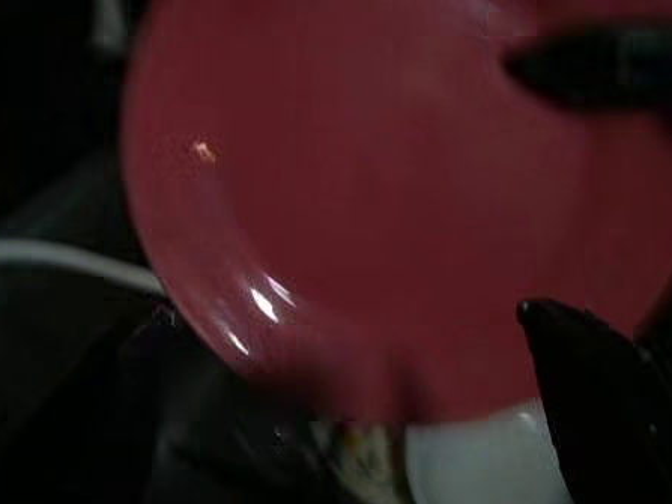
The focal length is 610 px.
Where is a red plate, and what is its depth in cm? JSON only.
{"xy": [351, 196], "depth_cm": 22.3}
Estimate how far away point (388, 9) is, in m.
0.210
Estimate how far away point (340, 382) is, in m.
0.218
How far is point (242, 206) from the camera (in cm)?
23.1
